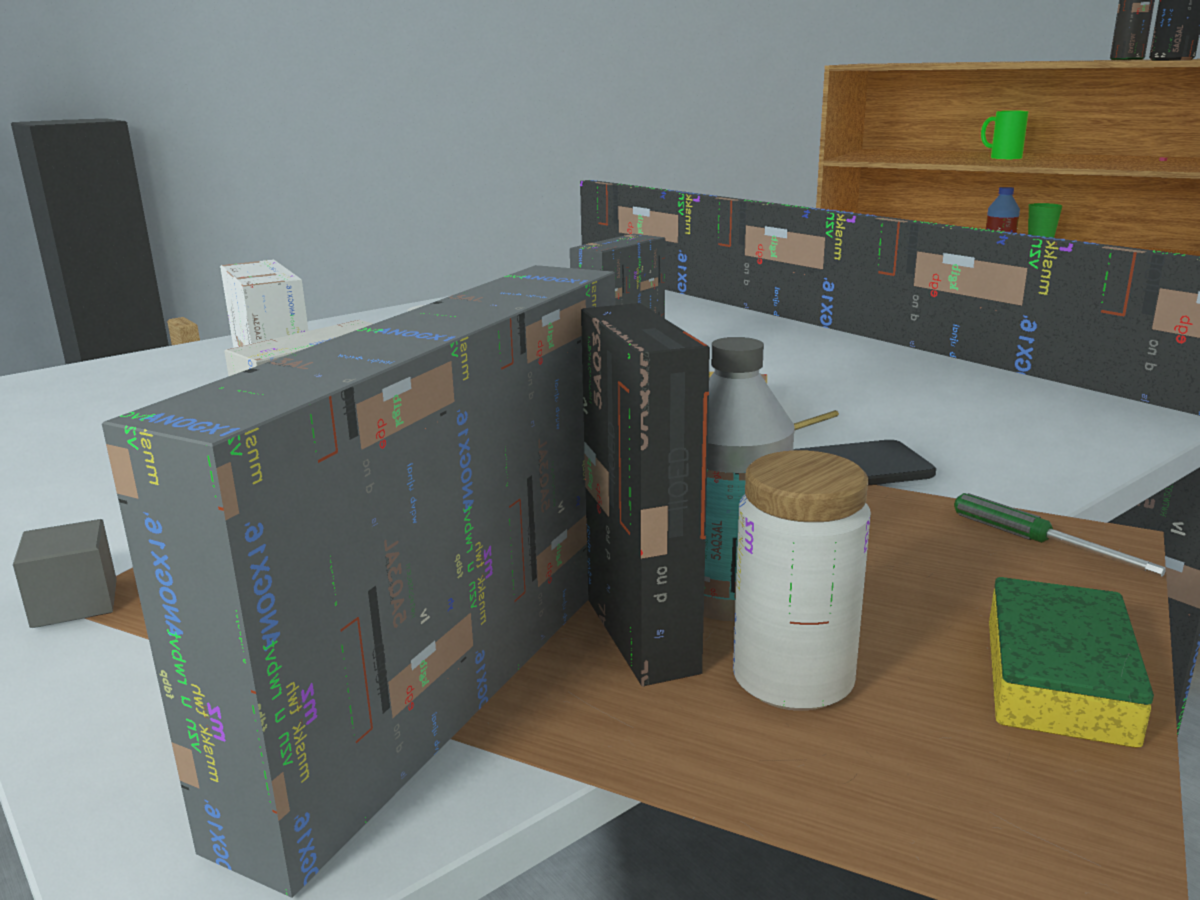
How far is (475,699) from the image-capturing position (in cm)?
51.4

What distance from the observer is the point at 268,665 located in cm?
37.1

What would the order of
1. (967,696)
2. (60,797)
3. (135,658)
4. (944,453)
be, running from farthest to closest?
(944,453) → (135,658) → (967,696) → (60,797)

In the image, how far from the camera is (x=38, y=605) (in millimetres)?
600

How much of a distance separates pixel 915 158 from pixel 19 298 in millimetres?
2659

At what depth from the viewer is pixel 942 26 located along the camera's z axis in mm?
3563

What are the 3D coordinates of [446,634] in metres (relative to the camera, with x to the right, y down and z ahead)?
(-0.075, 0.090, 0.479)

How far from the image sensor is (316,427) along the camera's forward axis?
1.228 feet

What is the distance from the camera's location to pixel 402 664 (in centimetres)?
44.9

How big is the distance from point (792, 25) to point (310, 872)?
351.4 centimetres

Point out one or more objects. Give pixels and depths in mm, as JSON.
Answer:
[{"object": "box", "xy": [646, 486], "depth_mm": 492}]

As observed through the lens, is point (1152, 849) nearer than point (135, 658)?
Yes

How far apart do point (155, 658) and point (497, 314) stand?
220 millimetres

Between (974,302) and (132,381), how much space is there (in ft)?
3.031

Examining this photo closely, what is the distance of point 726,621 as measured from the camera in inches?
23.50

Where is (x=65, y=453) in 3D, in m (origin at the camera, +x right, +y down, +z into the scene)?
(-0.479, 0.003, 0.882)

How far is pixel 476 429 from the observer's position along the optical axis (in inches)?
18.71
